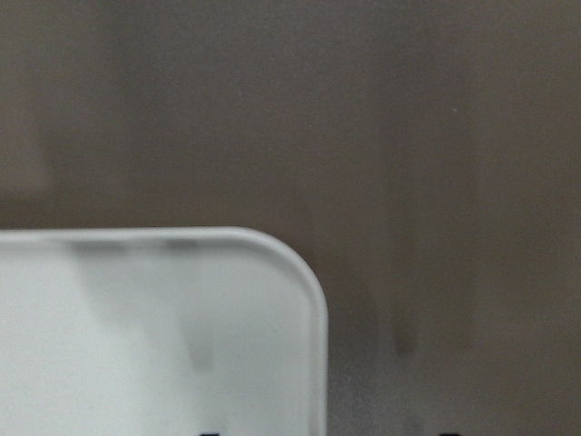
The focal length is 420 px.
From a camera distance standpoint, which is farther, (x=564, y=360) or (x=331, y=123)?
(x=564, y=360)

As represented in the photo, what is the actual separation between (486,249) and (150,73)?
131mm

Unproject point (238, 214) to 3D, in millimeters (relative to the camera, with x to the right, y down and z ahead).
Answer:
(-19, -1, 147)

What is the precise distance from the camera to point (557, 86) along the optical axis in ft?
0.457

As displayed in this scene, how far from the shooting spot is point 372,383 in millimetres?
164

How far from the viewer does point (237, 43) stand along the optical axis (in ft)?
0.440

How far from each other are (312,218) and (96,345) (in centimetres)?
8.8

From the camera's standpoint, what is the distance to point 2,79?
0.444 ft

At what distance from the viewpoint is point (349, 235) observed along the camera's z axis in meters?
0.150

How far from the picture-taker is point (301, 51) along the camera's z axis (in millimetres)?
135

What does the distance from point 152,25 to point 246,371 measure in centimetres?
12.0

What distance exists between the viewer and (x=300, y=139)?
0.142 meters

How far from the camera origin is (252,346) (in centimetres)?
14.9

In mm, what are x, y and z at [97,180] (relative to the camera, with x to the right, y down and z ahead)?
(-66, -12, 143)

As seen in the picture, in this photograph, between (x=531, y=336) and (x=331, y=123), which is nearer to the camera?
(x=331, y=123)

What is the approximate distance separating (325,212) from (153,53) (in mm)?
77

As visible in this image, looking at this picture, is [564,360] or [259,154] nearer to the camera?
[259,154]

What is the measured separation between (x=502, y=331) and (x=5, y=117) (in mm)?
192

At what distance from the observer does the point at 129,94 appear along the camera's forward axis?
13.7 centimetres

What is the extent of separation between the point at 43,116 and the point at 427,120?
0.418 feet

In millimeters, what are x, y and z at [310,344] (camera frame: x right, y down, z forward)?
(7, 46, 149)
